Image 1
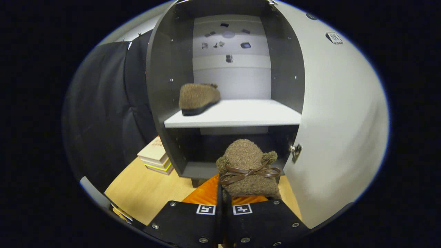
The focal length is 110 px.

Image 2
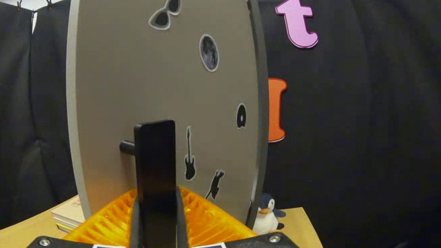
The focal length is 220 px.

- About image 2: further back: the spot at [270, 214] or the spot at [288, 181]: spot at [288, 181]
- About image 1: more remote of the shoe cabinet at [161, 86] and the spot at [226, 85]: spot at [226, 85]
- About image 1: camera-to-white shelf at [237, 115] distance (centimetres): 26.5
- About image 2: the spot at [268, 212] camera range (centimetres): 67.7
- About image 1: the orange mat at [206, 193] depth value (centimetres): 9.5
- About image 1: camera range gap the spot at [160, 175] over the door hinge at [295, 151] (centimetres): 17.0
